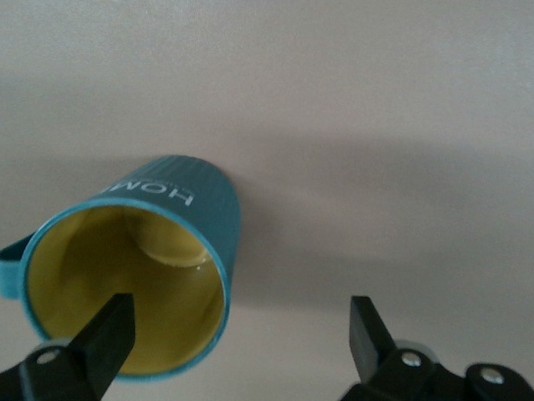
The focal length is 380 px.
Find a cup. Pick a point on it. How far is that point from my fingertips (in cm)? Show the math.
Where the fingertips would meet: at (246, 305), depth ≈ 16.4 cm
Cup: at (154, 238), depth ≈ 24.2 cm
Forward = object depth - fingertip depth = 24.2 - 16.4 = 7.8 cm
Right of the fingertips ≈ -6.4 cm
Down from the fingertips ≈ -1.4 cm
Distance = sqrt(forward^2 + right^2 + down^2) = sqrt(7.8^2 + (-6.4)^2 + (-1.4)^2) = 10.2 cm
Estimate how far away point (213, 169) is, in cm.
22.7
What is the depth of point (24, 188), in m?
0.239
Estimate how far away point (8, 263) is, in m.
0.160
